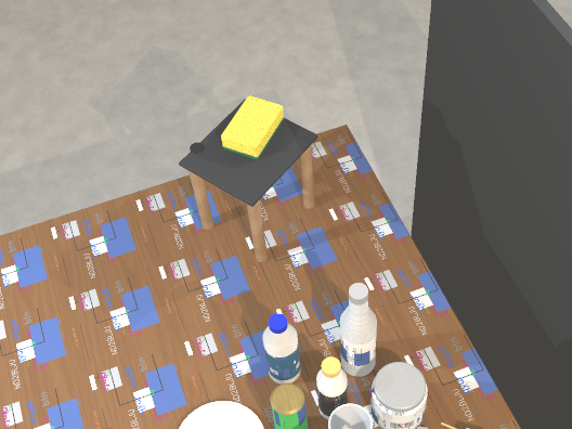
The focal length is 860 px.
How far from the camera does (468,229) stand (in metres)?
1.872

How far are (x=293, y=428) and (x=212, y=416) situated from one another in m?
0.163

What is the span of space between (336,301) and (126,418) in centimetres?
42.4

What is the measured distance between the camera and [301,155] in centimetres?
158.5

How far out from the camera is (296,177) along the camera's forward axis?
1.761 meters

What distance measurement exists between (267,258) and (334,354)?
0.793 ft

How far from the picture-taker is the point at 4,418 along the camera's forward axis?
1.481 meters

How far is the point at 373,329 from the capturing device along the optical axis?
1.377 meters

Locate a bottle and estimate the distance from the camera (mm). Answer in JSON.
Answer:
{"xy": [358, 333], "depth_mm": 1368}

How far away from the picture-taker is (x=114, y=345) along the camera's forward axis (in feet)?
5.096

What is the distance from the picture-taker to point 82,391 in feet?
4.926

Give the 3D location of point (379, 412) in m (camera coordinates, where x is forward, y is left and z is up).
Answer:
(1.377, -0.150, -0.317)

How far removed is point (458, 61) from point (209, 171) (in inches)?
20.65

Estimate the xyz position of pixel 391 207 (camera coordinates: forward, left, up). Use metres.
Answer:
(1.698, -0.209, 0.014)

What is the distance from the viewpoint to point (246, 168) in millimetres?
1524
